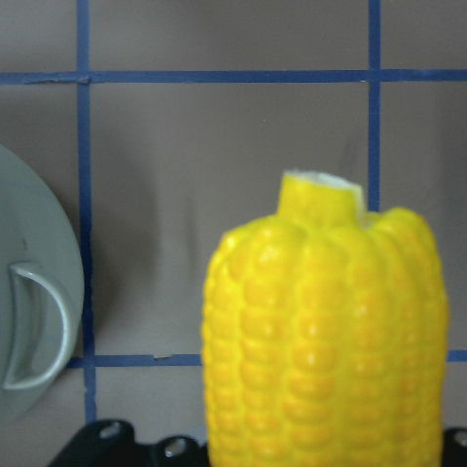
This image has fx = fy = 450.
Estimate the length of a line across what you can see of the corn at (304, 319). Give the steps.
True size: about 6.3 cm
Opposite edges: (202, 319), (448, 319)
Size in pixels = 448 - 202 = 246 px
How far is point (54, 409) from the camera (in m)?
0.383
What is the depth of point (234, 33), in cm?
36.9
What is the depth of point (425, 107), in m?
0.374
